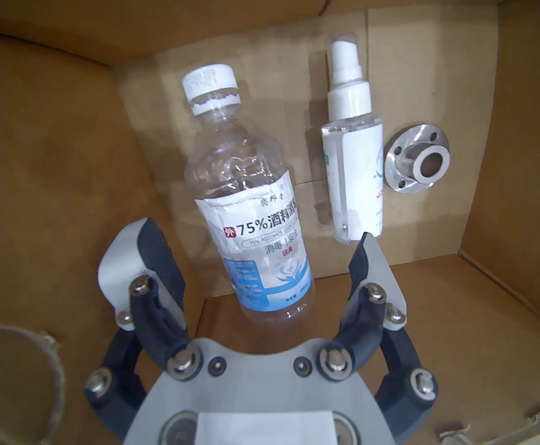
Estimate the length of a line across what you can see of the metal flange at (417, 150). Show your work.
True size ~ 5.5 cm
Edges: (417, 124), (417, 192)
Size in the image = 192 - 124 = 68 px
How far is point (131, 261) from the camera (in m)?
0.084
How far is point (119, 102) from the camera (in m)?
0.138
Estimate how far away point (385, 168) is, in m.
0.161
